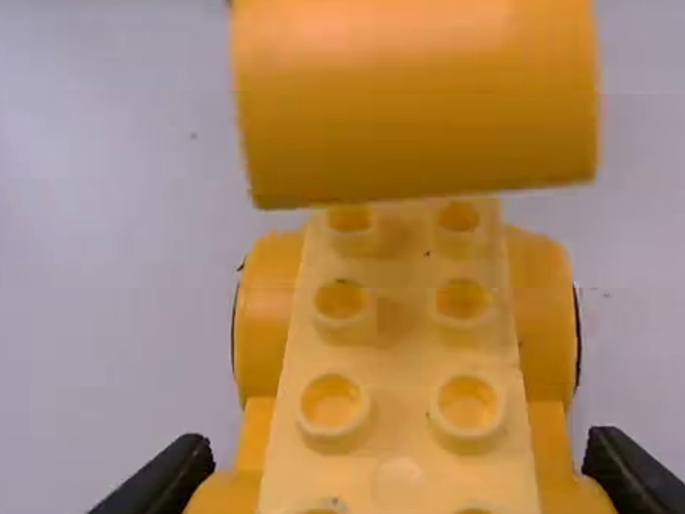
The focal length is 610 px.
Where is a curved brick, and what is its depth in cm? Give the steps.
Pixel: (416, 71)
Opposite edges: (231, 44), (593, 14)
Apparent span = √((593 − 231)² + (44 − 14)²) = 363 px
Physical span ≈ 3.1 cm
Depth = focal length × physical span ÷ apparent span = 610 × 3.1 ÷ 363 = 5.2 cm
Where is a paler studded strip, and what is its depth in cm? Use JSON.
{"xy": [400, 394], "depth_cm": 7.5}
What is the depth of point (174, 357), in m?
0.126
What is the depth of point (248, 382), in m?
0.094
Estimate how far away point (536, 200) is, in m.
0.156
